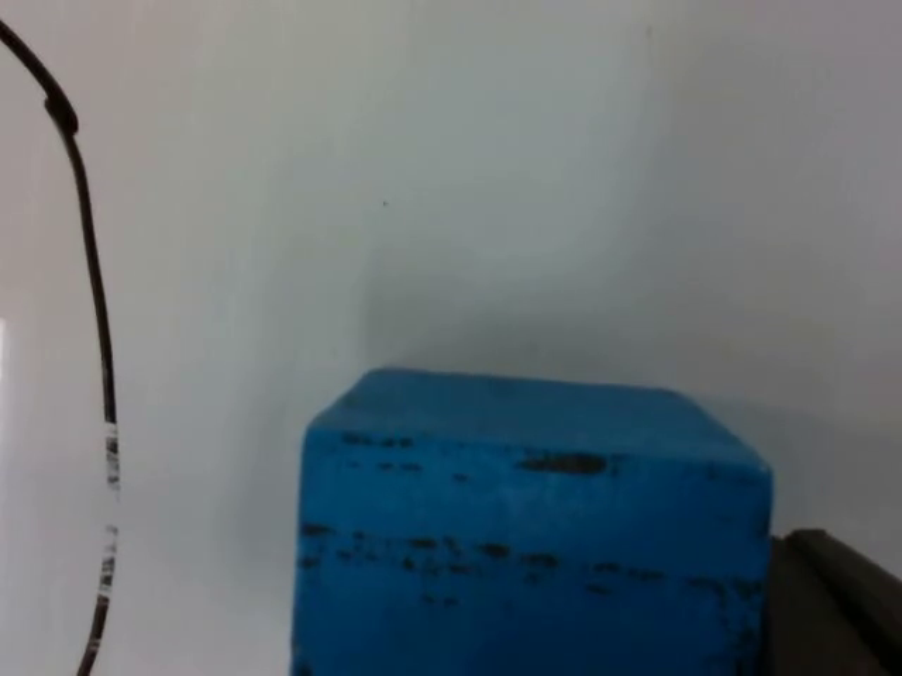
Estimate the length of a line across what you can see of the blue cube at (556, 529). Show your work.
Physical size: about 5.1 cm
Opposite edges: (299, 520), (768, 538)
Size in pixels = sqrt((768 - 299)^2 + (538 - 520)^2) = 469 px
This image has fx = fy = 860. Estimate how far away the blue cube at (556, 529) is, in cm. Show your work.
Distance = focal length * physical size / size in pixels = 860 * 5.1 / 469 = 9.4 cm
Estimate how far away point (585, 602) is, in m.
0.095
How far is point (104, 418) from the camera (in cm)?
15.1
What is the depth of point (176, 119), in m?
0.146
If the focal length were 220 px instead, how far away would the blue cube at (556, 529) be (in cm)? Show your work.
Distance = focal length * physical size / size in pixels = 220 * 5.1 / 469 = 2.4 cm
